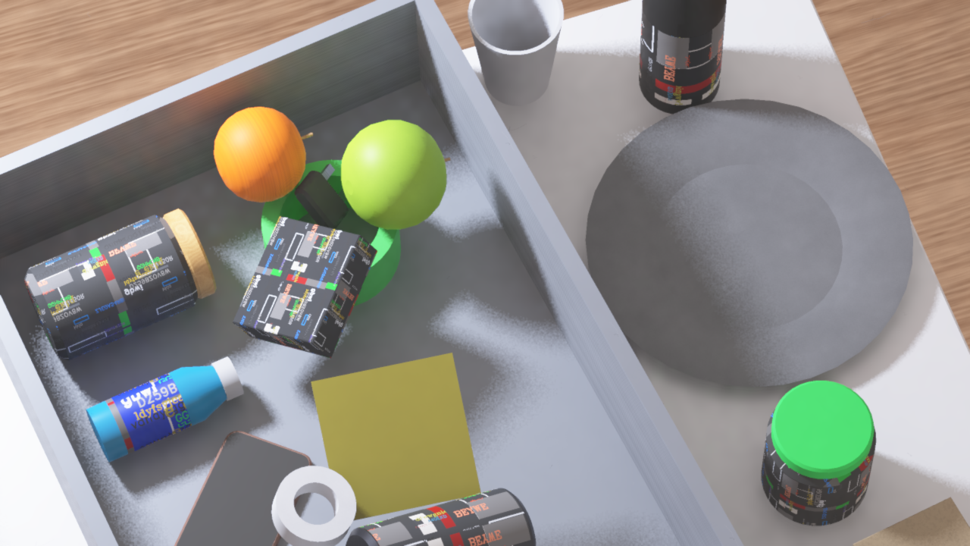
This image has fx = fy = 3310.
As the crow flies, the box near (305,287) to the plug near (322,199) is 9cm.
As the crow flies, the cup near (516,45) to the tile near (398,435) is 40cm.
As the crow flies, the spot at pixel (544,65) to the spot at pixel (155,292) is 35cm.
As the crow flies, the spot at pixel (493,254) to the spot at pixel (827,339) is 26cm.
As the crow flies, the spot at pixel (893,522) to the spot at pixel (835,182) is 28cm.
From the lens, the box near (305,287) is about 242cm away.
The scene depth at the cup near (516,45) is 261cm.
From the viewpoint of this photo, the tile near (398,435) is 235cm away.
